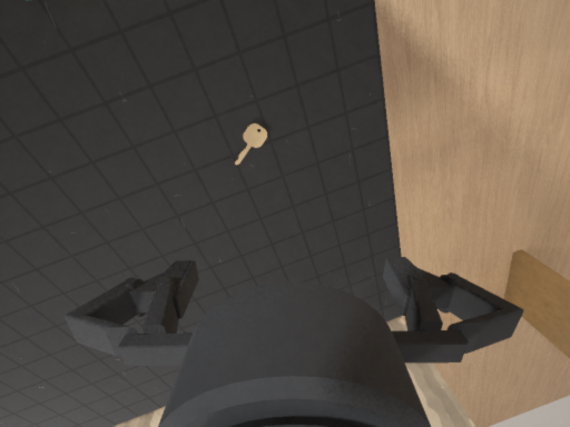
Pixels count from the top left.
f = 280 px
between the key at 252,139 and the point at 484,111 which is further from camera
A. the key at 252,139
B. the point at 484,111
B. the point at 484,111
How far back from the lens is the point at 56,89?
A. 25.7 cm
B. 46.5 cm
A. 25.7 cm
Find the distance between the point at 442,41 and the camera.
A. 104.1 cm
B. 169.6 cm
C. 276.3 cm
A. 104.1 cm
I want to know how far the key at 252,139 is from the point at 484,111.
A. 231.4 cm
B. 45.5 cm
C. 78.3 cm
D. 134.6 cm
D. 134.6 cm
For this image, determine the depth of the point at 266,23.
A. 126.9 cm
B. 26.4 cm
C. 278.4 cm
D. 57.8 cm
B. 26.4 cm
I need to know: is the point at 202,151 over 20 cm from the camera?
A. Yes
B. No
A. Yes
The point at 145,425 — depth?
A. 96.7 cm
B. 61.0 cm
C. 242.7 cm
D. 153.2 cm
B. 61.0 cm
